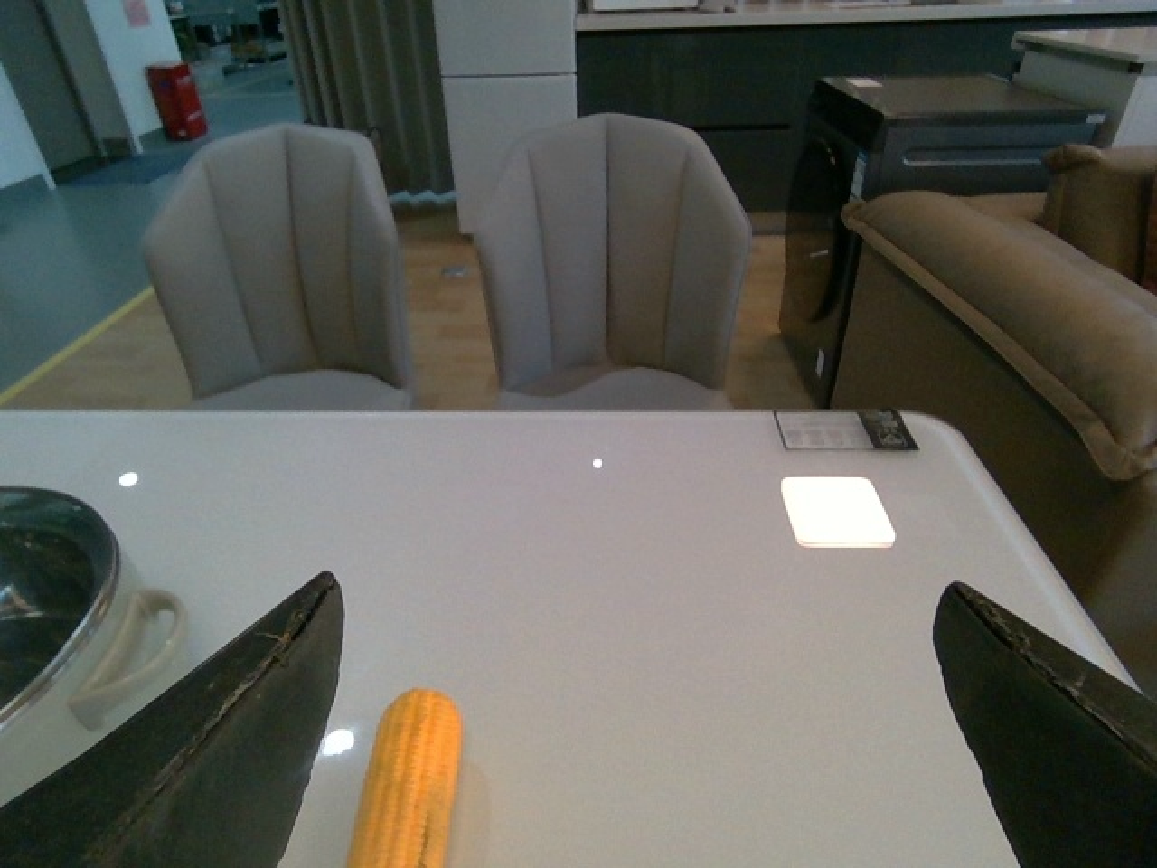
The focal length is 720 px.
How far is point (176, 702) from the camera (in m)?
0.07
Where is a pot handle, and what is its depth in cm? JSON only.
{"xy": [111, 686], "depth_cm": 35.3}
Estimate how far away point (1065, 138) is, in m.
1.65
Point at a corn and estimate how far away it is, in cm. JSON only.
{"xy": [411, 778], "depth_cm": 37.9}
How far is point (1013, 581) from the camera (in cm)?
59.1
